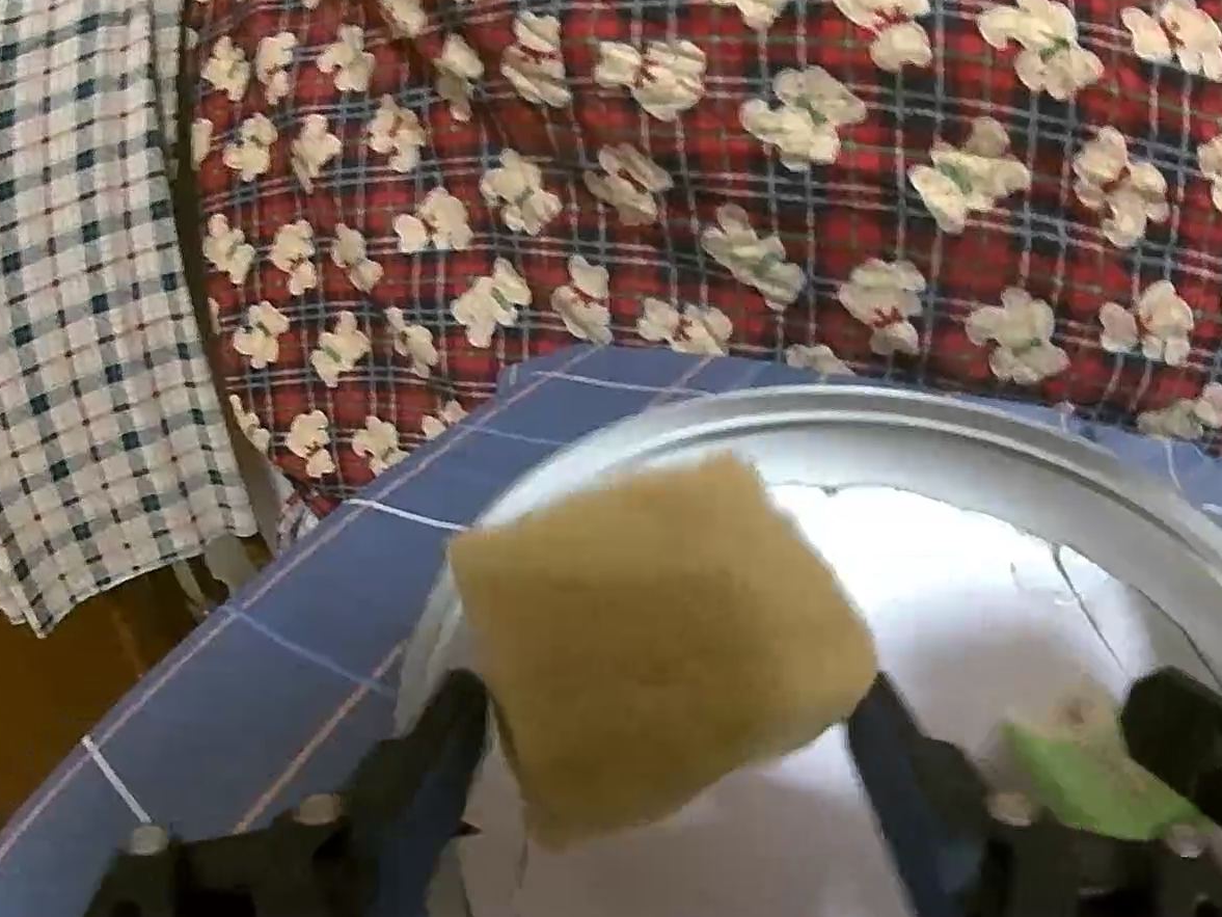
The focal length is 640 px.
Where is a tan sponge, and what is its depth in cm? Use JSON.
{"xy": [661, 636], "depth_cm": 9.8}
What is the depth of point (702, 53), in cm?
32.4
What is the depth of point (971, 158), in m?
0.309
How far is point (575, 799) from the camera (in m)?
0.086
